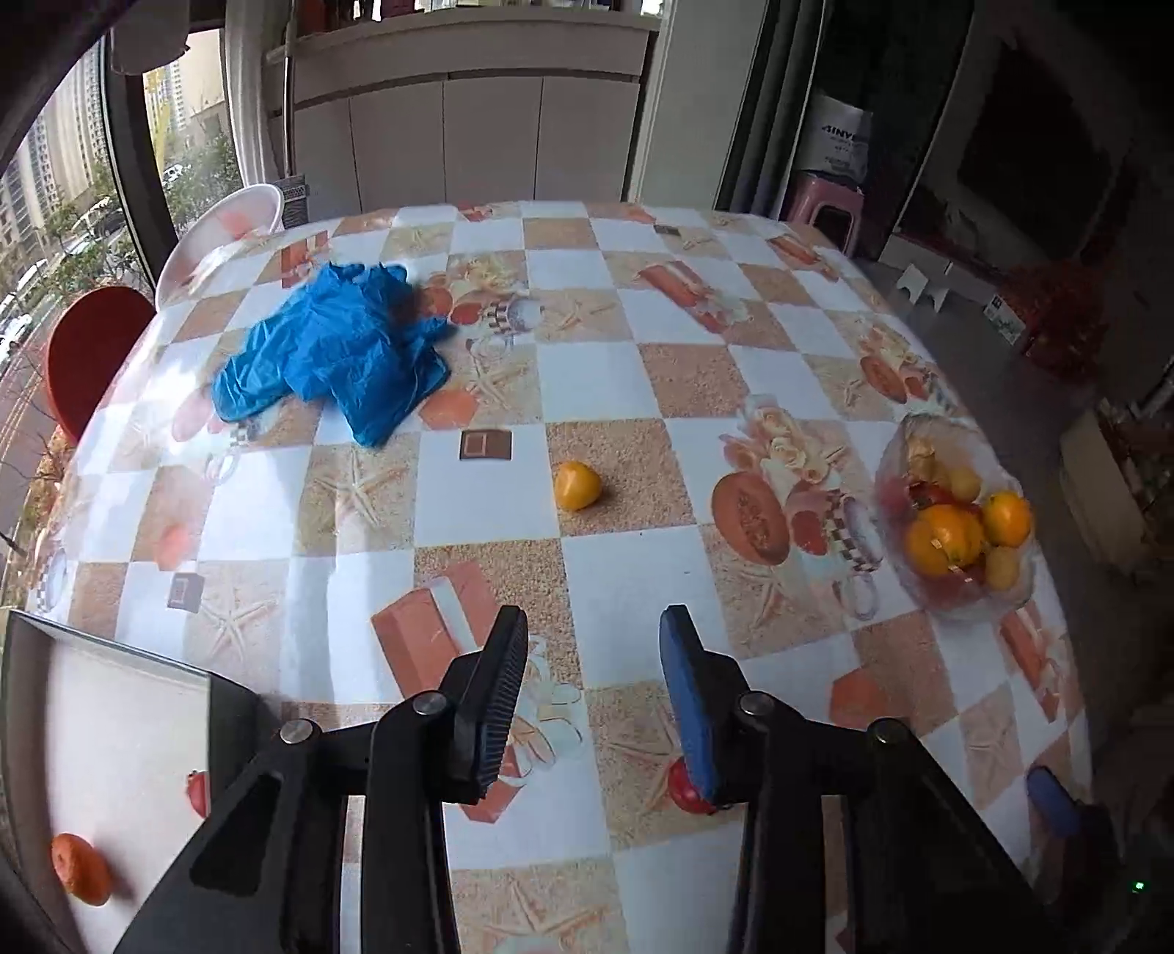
Relative to the small orange fruit seen at <577, 485>, tell me if the blue cloth seen at <336, 339> is right or left in the image.
left
Does the small orange fruit seen at <577, 485> have a width below 1 cm?
no
Please state whether the blue cloth seen at <336, 339> is down or up from the small orange fruit seen at <577, 485> in the image frame.
up
